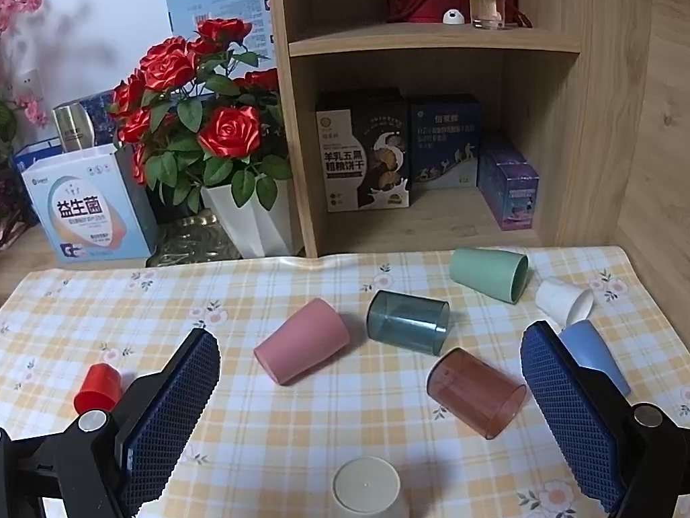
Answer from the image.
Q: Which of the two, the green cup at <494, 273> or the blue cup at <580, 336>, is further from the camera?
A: The green cup
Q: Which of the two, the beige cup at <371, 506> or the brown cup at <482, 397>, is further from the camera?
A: The brown cup
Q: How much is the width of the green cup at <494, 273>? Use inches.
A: About 2.5 in
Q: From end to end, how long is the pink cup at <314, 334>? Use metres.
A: About 0.111 m
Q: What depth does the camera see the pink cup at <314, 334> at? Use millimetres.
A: About 482 mm
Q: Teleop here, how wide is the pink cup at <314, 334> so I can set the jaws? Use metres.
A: About 0.065 m
